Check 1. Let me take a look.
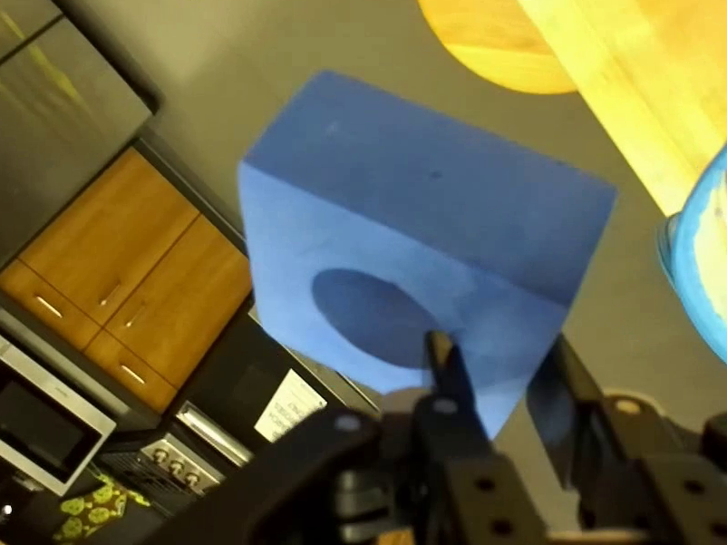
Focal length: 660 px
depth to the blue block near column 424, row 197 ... 148 mm
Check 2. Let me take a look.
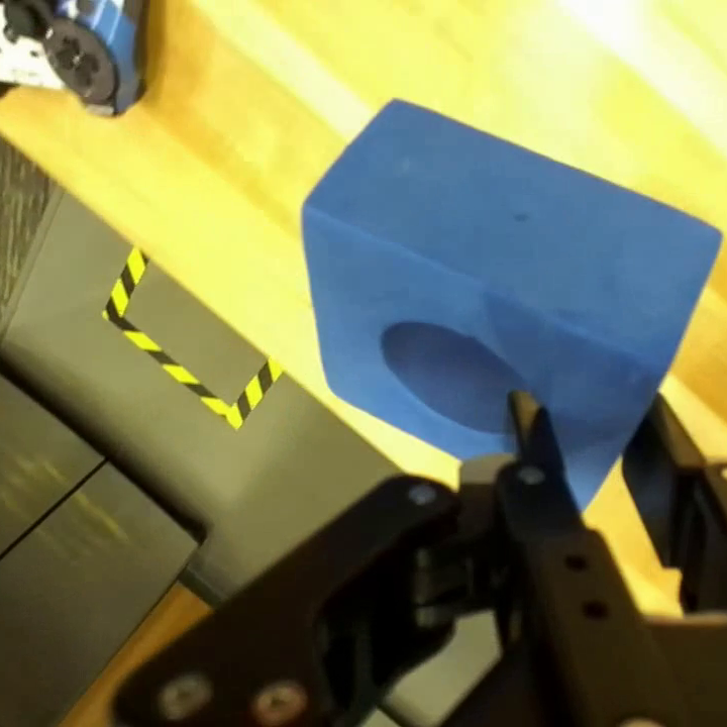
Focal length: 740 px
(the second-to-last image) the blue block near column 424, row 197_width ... 80 mm
